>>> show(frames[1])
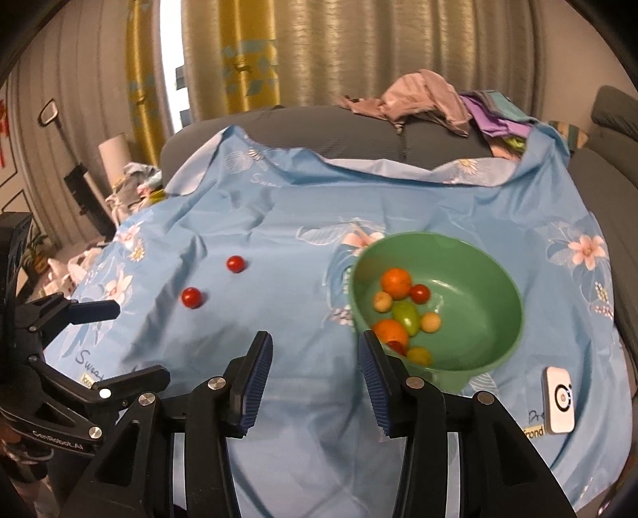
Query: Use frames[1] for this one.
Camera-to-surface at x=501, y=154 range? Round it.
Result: The surface at x=501, y=154 lies at roughly 50 cm from the camera.
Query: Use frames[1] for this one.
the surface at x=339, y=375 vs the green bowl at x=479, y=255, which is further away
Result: Between the surface at x=339, y=375 and the green bowl at x=479, y=255, the one lying at greater depth is the green bowl at x=479, y=255.
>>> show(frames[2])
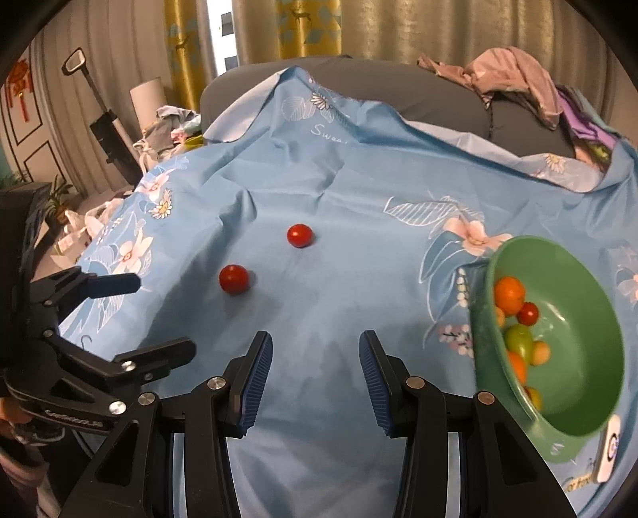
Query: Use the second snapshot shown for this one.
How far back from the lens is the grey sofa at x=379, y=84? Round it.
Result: Looking through the camera, the grey sofa at x=379, y=84 is about 41 cm away.
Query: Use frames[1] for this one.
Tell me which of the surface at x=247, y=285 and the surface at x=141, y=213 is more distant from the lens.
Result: Seen from the camera, of the surface at x=247, y=285 and the surface at x=141, y=213 the further one is the surface at x=141, y=213.
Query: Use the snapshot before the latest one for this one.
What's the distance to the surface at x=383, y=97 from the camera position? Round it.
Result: Measured from the camera, the surface at x=383, y=97 is 56 cm away.
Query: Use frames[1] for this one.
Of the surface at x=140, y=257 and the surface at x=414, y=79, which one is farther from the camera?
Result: Comparing the surface at x=140, y=257 and the surface at x=414, y=79, the more distant object is the surface at x=414, y=79.
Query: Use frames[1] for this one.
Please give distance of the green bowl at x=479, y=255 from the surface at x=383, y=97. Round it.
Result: The distance of the green bowl at x=479, y=255 from the surface at x=383, y=97 is about 56 cm.
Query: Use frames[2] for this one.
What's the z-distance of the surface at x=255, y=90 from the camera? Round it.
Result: The camera is separated from the surface at x=255, y=90 by 45 cm.
